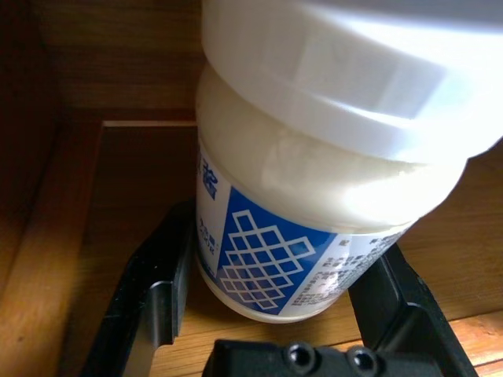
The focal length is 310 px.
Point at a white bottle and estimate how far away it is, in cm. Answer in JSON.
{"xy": [328, 199], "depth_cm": 5.4}
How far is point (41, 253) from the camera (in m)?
0.11
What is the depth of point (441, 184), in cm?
5.7
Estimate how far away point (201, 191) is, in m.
0.07
